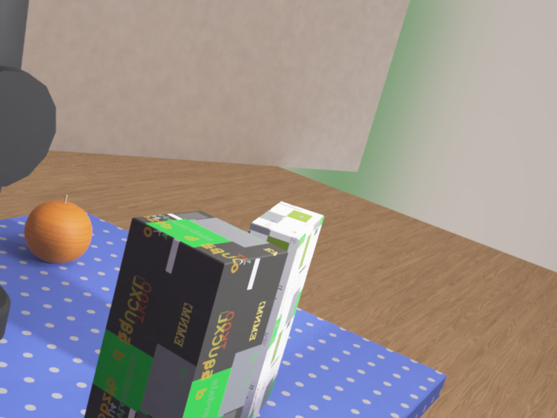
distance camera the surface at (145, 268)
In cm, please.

49.2 centimetres

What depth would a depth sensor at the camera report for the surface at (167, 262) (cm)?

48.3 centimetres

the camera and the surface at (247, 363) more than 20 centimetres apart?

yes

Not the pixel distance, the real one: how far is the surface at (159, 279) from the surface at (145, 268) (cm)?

1.2 centimetres

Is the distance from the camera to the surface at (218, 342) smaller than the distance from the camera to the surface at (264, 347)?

yes

